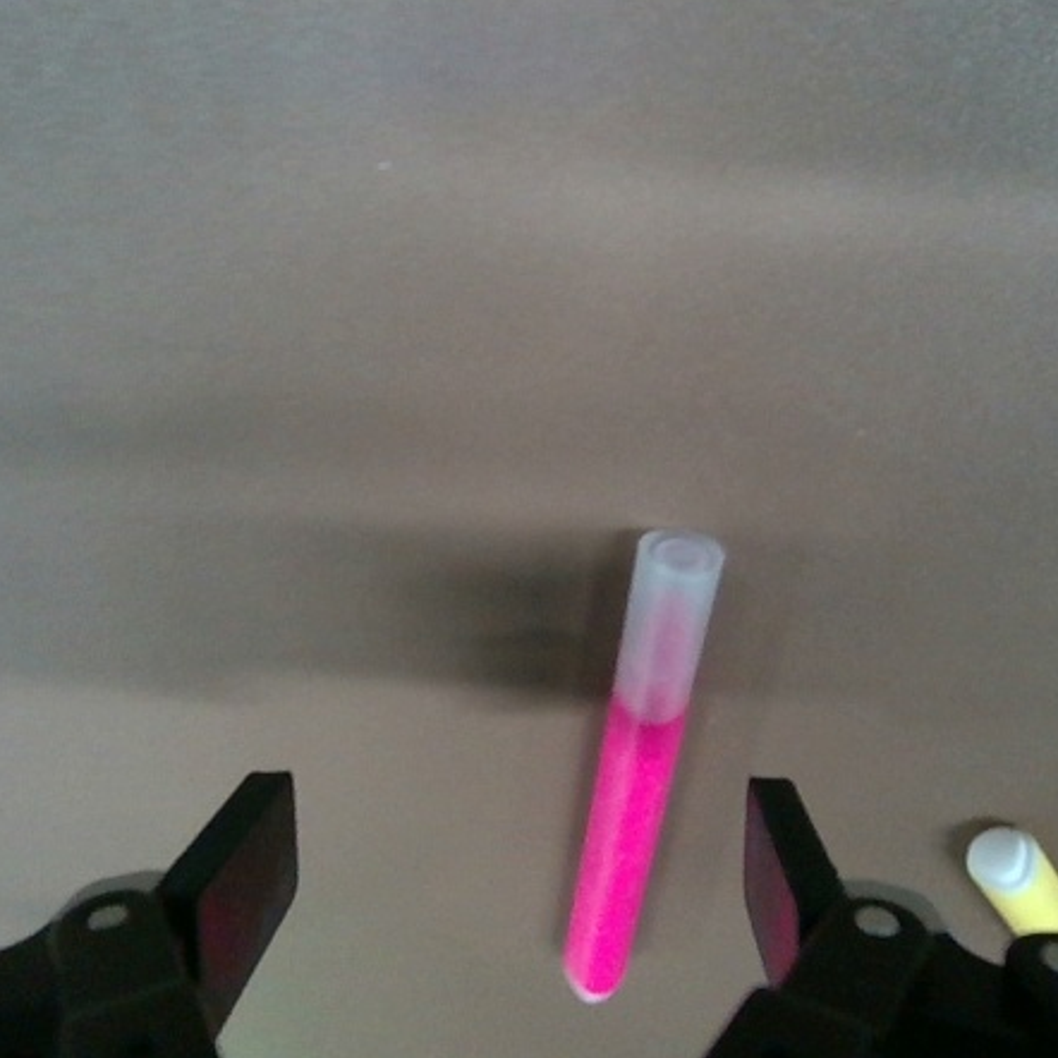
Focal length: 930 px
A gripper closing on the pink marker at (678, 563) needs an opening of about 16 millimetres.
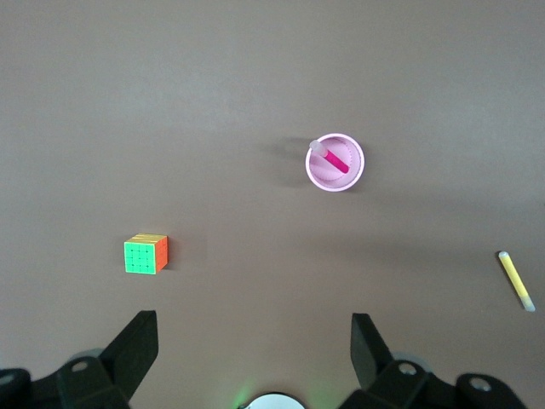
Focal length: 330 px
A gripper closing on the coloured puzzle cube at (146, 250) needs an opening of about 77 millimetres.
